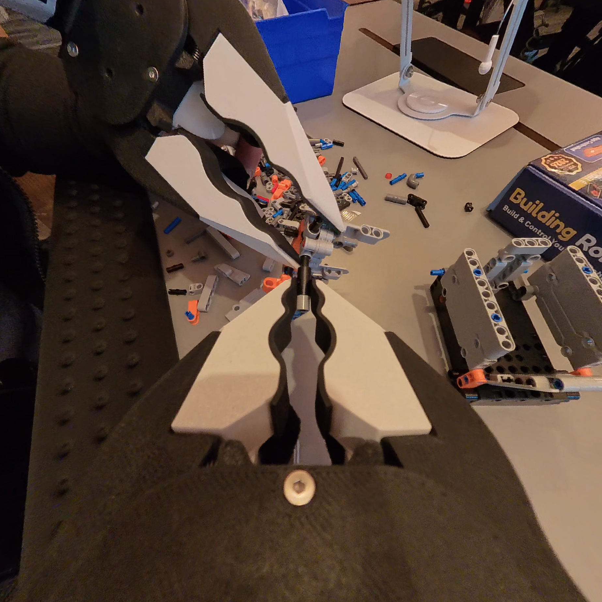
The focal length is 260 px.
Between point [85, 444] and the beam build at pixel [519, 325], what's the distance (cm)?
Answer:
31.5 centimetres
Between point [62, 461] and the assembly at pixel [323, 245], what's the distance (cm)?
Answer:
21.2 centimetres
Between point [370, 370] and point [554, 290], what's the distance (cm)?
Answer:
18.7 centimetres
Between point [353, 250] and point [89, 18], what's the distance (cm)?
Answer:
22.6 centimetres
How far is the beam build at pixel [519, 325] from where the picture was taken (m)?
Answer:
Estimated at 0.196 metres.
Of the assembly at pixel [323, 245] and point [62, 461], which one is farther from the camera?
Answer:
Point [62, 461] is further.
